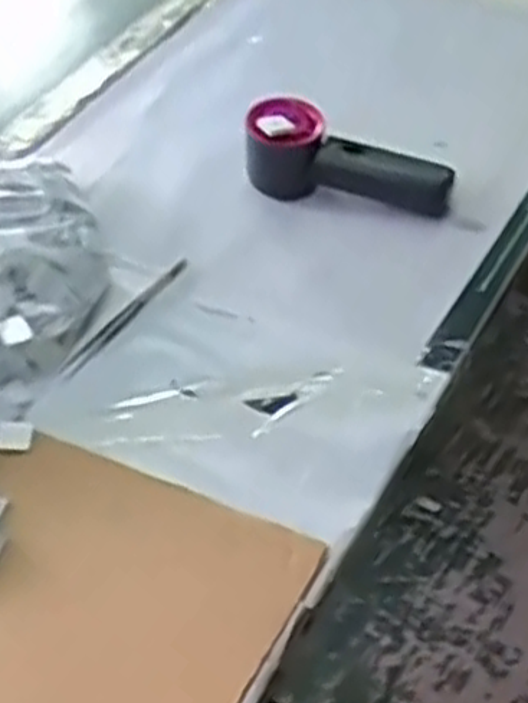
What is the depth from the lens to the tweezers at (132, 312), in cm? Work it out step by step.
Edge pixels: (61, 374), (185, 259)
Physical size across the line of sight ≈ 11.6 cm
Apparent size = √((185 - 61)² + (374 - 259)²) = 169 px
Focal length ≈ 980 px
Distance from the camera = focal length · physical size / apparent size = 980 · 11.6 / 169 = 67.3 cm
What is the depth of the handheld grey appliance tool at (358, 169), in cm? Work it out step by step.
Edge pixels: (245, 148), (454, 171)
Physical size across the line of sight ≈ 15.5 cm
Apparent size = √((454 - 245)² + (171 - 148)²) = 210 px
Distance from the camera = focal length · physical size / apparent size = 980 · 15.5 / 210 = 72.3 cm
